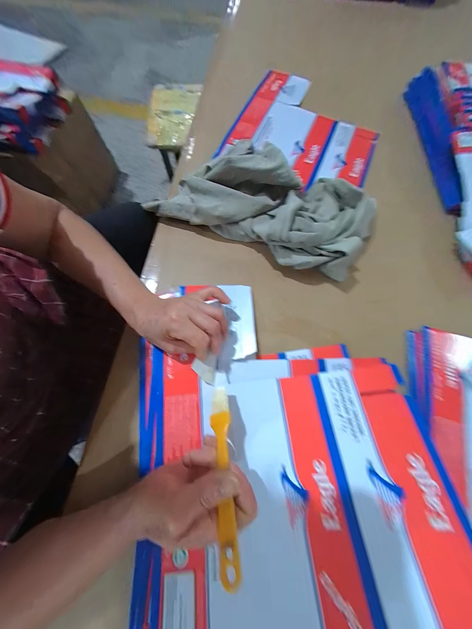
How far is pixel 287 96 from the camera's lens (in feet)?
1.52

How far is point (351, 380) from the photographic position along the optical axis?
0.807 feet

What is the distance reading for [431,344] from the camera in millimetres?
291

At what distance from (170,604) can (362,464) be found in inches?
8.82

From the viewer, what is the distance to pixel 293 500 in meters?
0.21

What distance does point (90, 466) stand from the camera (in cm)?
24.6

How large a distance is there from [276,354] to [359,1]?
1066 mm

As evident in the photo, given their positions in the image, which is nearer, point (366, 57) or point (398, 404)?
point (398, 404)

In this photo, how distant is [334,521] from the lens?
197 mm

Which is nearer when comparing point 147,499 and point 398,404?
point 147,499

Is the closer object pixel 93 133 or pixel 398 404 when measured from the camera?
pixel 398 404

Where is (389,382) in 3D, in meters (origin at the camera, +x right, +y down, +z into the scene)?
(0.177, 0.078, 0.235)

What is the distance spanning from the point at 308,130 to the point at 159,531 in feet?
2.14

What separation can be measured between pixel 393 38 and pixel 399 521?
1.32 meters

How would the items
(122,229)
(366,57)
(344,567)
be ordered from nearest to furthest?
1. (344,567)
2. (122,229)
3. (366,57)

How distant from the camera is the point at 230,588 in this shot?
0.450ft

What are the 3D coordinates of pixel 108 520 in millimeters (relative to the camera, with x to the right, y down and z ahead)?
(-113, 182, 179)

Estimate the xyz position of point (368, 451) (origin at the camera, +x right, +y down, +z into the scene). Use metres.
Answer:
(0.139, 0.144, 0.214)

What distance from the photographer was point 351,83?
0.87 m

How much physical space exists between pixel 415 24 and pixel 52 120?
135.5cm

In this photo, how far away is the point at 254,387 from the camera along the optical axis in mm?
261

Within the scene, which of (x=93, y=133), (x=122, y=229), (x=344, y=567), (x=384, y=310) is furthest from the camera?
(x=93, y=133)

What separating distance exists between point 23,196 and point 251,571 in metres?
0.47
